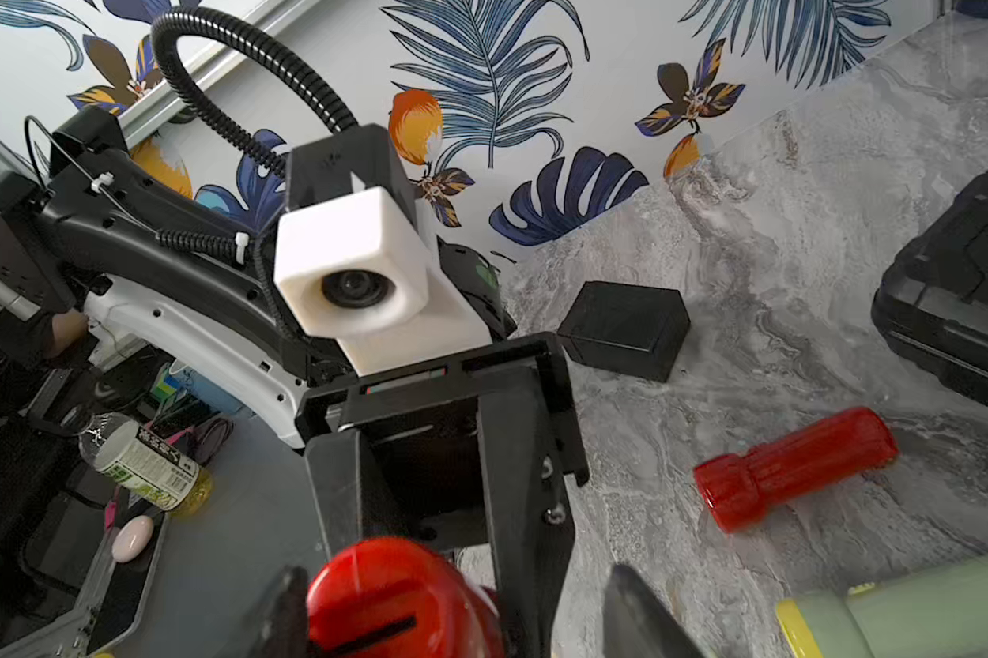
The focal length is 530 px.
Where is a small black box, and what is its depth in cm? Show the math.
Position in the image: (621, 330)
Edges: (569, 313), (683, 340)
Apparent size = √((683 - 569)² + (340 - 313)²) = 117 px
Physical size ≈ 11.0 cm
Distance from the camera = focal length · physical size / apparent size = 530 · 11.0 / 117 = 49.8 cm
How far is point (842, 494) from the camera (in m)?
0.362
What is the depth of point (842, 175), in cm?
53.6
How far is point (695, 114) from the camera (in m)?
0.711
